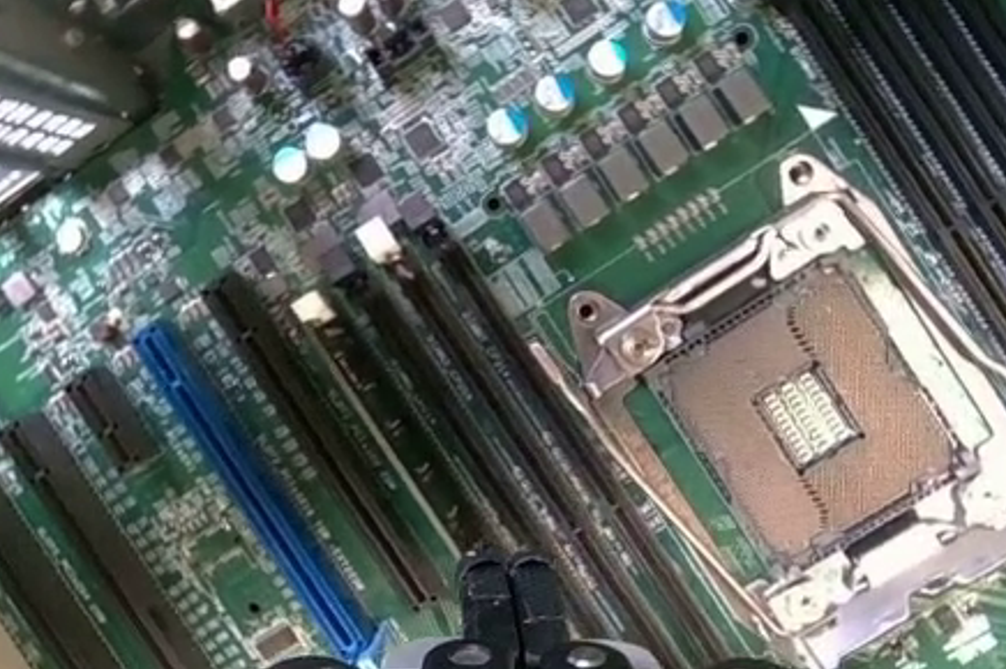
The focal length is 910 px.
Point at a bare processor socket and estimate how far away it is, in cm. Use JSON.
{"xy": [811, 425], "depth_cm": 20.6}
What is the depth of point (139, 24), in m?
0.205
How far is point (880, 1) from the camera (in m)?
0.197
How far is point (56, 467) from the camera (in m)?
0.216
